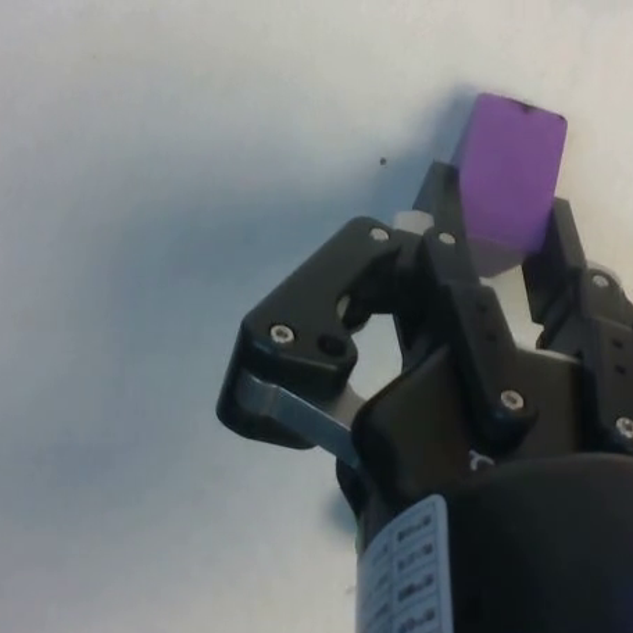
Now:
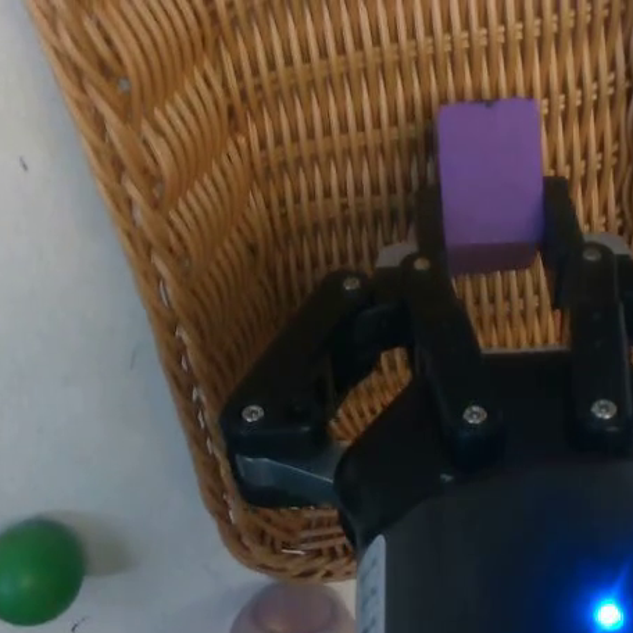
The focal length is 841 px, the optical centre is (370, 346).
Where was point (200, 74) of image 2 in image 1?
out of view
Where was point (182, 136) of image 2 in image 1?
out of view
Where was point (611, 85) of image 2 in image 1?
out of view
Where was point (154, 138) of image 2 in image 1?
out of view
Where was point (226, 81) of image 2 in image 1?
out of view
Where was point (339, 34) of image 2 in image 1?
out of view
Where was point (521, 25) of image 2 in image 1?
out of view
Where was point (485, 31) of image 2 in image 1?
out of view
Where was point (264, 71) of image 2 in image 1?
out of view
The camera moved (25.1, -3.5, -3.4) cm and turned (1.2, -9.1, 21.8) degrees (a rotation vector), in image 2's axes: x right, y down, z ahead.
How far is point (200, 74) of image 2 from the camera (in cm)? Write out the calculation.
Same point in image 1: out of view, so can't triangulate
Depth ~ 25.4 cm
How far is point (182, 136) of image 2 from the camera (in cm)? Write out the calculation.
Same point in image 1: out of view, so can't triangulate
Depth ~ 24.5 cm
